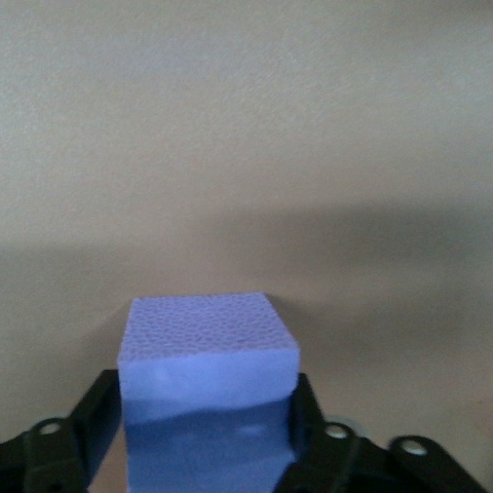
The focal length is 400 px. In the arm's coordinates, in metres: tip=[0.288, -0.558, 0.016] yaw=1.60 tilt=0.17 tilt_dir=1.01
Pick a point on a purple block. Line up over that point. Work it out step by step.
Purple block: pixel (207, 395)
Where the gripper would land: (204, 401)
Gap right in the image ~ -0.001 m
Gap up in the image ~ 0.023 m
Image right, in the arm's axes = (cos(yaw), sin(yaw)) = (cos(1.60), sin(1.60)) = (-0.029, 1.000)
Image up, in the arm's axes = (-sin(yaw), cos(yaw)) = (-1.000, -0.029)
Move = gap right * image right + gap up * image up = -0.001 * (-0.029, 1.000) + 0.023 * (-1.000, -0.029) = (-0.023, -0.002) m
Goal = tip + move = (0.288, -0.558) + (-0.023, -0.002) = (0.265, -0.560) m
Distance to move = sqrt((-0.023)**2 + (-0.002)**2) = 0.023 m
Lined up before moving (within 0.02 m)? 0.023 >= 0.02, so no
